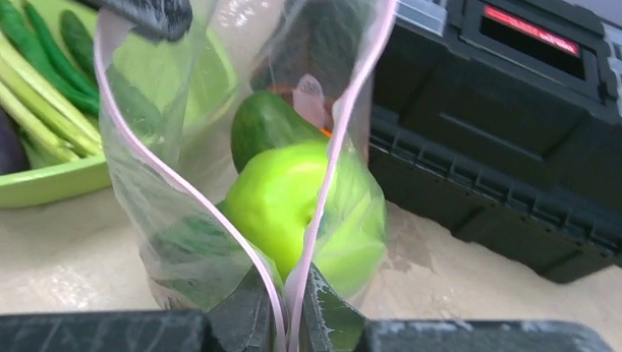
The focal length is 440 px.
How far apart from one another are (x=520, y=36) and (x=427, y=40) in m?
0.10

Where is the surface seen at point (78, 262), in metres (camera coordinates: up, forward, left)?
(-0.075, 0.374, 0.200)

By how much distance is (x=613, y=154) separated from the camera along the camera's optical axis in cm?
35.5

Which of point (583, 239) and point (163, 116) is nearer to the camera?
point (163, 116)

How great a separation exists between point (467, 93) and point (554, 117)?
0.07 meters

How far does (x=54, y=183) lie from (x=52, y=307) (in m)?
0.10

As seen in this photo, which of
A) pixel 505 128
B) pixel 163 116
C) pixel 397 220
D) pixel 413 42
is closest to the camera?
pixel 163 116

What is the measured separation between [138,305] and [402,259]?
0.849 ft

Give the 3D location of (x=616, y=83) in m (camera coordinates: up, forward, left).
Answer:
(0.076, 0.367, -0.251)

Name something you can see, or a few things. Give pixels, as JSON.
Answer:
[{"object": "pinkish zipper", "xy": [343, 113]}]

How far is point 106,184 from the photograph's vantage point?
39.7cm

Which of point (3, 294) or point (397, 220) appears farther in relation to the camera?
point (397, 220)

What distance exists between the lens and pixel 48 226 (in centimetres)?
38.3

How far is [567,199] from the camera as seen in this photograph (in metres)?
0.39

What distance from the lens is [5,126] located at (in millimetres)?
379

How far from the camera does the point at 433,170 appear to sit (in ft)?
1.29

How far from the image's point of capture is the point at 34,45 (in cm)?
45.8

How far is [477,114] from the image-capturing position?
36.3 cm
